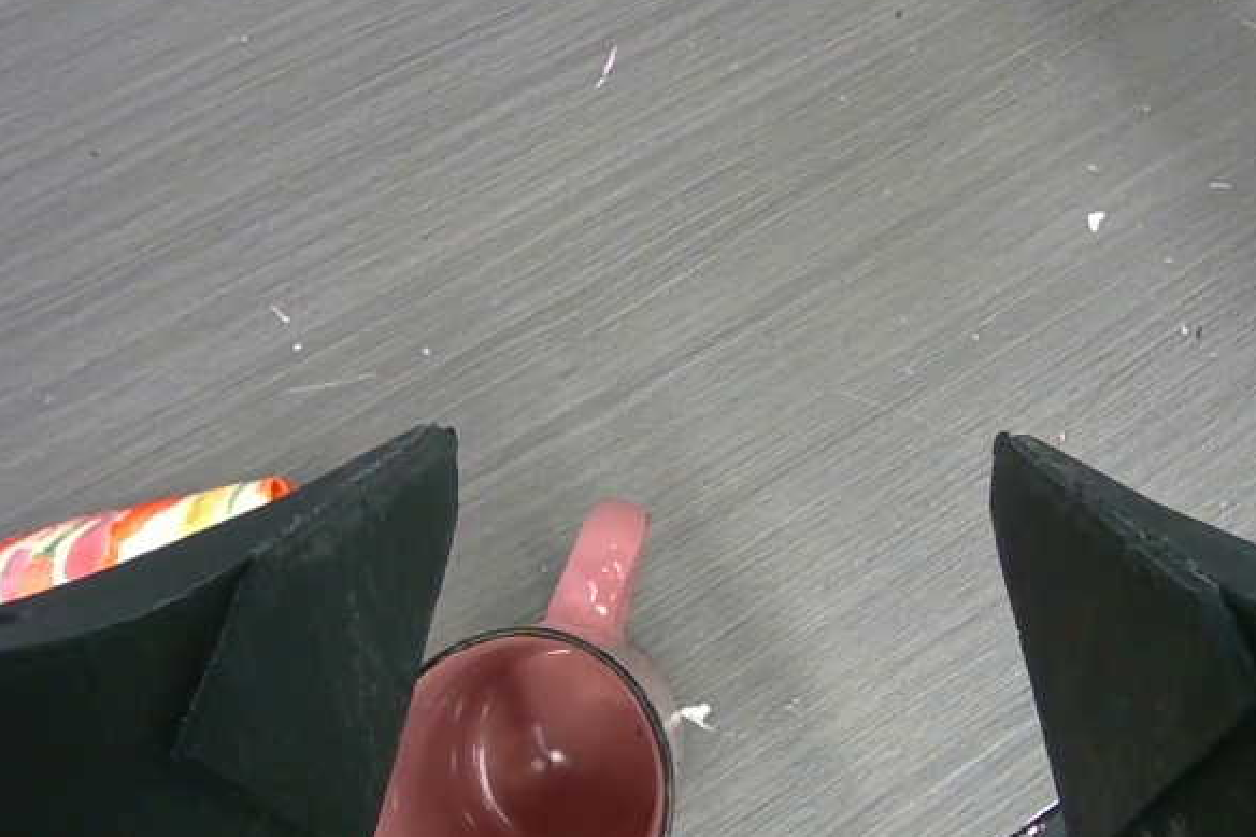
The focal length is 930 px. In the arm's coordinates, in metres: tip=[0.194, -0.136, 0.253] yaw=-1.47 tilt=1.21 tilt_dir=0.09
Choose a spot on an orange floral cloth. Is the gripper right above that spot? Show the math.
Orange floral cloth: pixel (76, 547)
Spot straight below the gripper: (712, 576)
Error right in the picture ~ -0.230 m
Error up in the picture ~ 0.005 m
Picture right, in the arm's axes = (cos(yaw), sin(yaw)) = (cos(-1.47), sin(-1.47)) = (0.101, -0.995)
Picture up, in the arm's axes = (-sin(yaw), cos(yaw)) = (0.995, 0.101)
Move = error right * picture right + error up * picture up = -0.230 * (0.101, -0.995) + 0.005 * (0.995, 0.101) = (-0.018, 0.229) m
Target = tip + move = (0.194, -0.136) + (-0.018, 0.229) = (0.176, 0.093) m
Distance to move = sqrt((-0.018)**2 + 0.229**2) = 0.230 m
Lined up (within 0.02 m)? 0.230 >= 0.02, so no
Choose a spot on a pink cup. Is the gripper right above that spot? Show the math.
Pink cup: pixel (538, 752)
Spot straight below the gripper: (712, 576)
Error right in the picture ~ -0.065 m
Error up in the picture ~ -0.066 m
Picture right, in the arm's axes = (cos(yaw), sin(yaw)) = (cos(-1.47), sin(-1.47)) = (0.101, -0.995)
Picture up, in the arm's axes = (-sin(yaw), cos(yaw)) = (0.995, 0.101)
Move = error right * picture right + error up * picture up = -0.065 * (0.101, -0.995) + (-0.066) * (0.995, 0.101) = (-0.072, 0.058) m
Target = tip + move = (0.194, -0.136) + (-0.072, 0.058) = (0.122, -0.078) m
Distance to move = sqrt((-0.072)**2 + 0.058**2) = 0.092 m
Lined up (within 0.02 m)? 0.092 >= 0.02, so no
